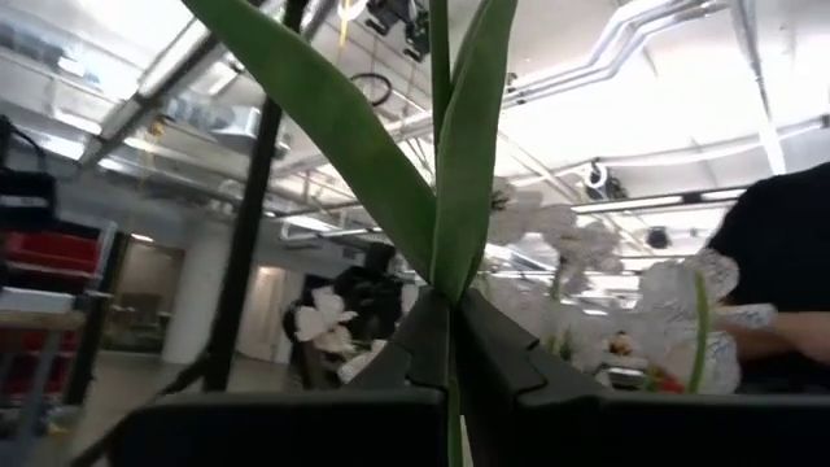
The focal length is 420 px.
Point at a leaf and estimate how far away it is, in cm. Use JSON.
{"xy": [304, 83], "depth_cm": 10.2}
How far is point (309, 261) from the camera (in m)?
5.252
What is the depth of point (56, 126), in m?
3.620
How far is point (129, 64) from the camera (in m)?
3.070
